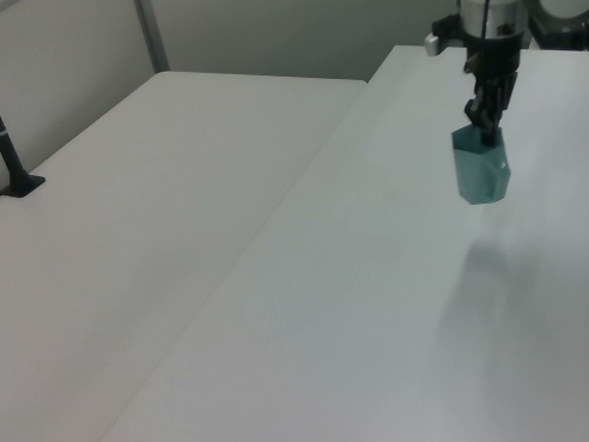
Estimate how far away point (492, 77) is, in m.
1.019
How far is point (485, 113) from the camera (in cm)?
103.9
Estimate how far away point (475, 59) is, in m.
1.004
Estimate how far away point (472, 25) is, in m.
0.969
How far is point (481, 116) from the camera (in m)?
1.034
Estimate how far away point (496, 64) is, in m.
0.994
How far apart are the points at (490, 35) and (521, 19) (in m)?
0.044
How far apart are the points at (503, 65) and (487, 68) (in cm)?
2.1
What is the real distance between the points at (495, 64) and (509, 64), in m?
0.021
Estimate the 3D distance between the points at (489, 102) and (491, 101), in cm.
0.4
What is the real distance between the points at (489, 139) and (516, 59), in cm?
13.8
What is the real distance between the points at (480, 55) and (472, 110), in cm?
7.7
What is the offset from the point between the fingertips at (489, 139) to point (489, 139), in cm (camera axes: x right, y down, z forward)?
-0.4, 0.3, -2.0
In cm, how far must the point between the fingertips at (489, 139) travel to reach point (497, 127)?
2.6
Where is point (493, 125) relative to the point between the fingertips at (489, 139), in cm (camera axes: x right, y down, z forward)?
0.1, -1.7, -3.2
